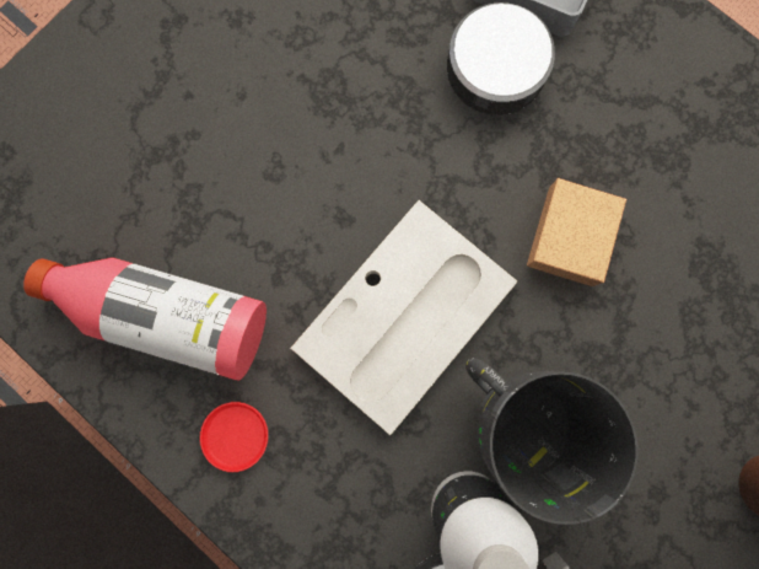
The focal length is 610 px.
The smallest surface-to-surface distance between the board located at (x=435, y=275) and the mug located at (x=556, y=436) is 1.9 cm.
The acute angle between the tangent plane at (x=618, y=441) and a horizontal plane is 89 degrees.
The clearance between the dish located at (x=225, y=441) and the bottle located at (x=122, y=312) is 2.3 cm.
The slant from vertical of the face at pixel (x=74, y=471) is 0 degrees.
